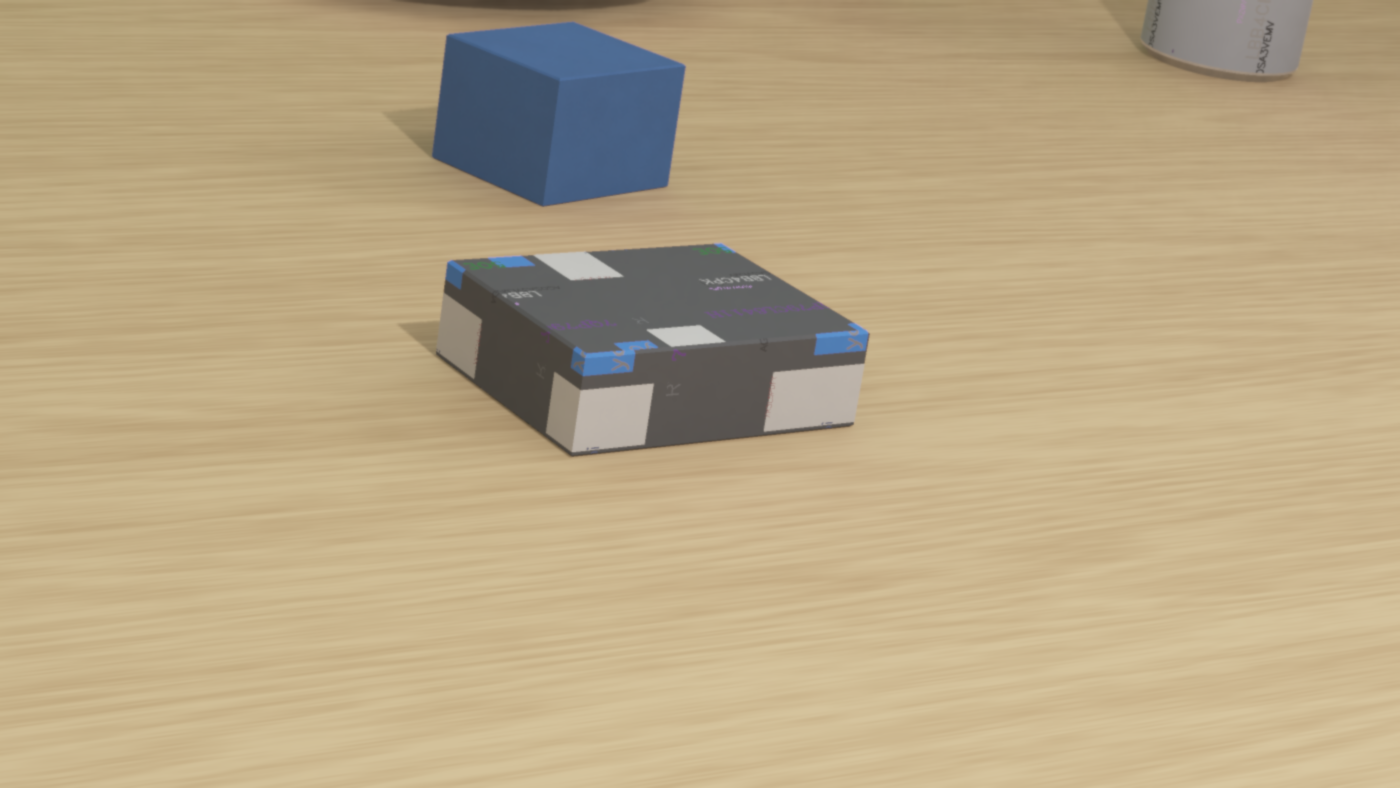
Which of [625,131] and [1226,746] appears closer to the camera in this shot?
[1226,746]

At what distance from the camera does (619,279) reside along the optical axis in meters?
0.757

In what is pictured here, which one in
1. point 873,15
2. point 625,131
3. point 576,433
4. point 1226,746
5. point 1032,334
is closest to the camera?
point 1226,746

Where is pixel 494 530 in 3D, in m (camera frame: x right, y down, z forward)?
(-0.046, 0.031, 0.663)

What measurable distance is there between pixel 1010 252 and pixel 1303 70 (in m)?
0.358

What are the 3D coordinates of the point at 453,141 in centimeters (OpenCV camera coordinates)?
(-7.7, -7.9, 91.8)

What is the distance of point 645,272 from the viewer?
76.5 cm

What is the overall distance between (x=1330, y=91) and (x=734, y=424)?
54.7 cm

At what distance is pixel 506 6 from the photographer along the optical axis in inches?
44.49

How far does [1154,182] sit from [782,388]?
0.329 meters

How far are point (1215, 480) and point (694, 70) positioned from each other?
375 millimetres

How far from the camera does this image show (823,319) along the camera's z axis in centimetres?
75.1

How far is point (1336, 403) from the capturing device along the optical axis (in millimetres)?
833

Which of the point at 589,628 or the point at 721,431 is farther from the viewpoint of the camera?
the point at 721,431

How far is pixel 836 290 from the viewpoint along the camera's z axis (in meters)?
0.862

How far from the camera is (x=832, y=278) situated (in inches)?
34.34

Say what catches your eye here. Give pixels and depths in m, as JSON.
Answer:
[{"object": "box", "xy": [649, 347], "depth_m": 0.712}]

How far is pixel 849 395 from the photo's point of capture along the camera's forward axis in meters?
0.752
